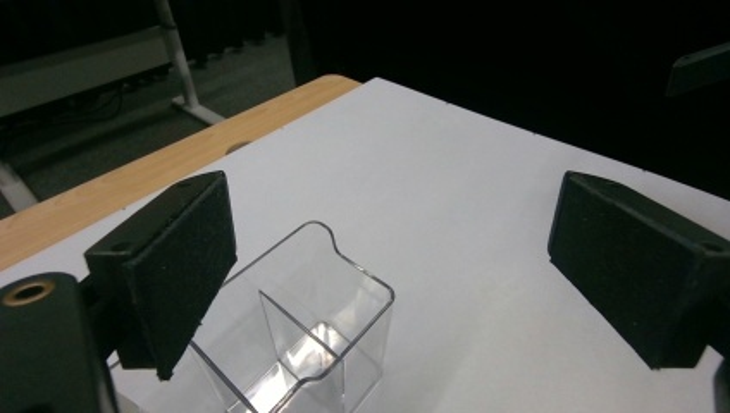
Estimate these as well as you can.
Looking through the camera, the spot at pixel 493,288 is about 11.8 inches away.
From the viewpoint of this photo, the spot at pixel 419,117 is 19.5 inches away.
Measured point to point, the spot at pixel 419,117 and the spot at pixel 143,271 are 18.3 inches apart.
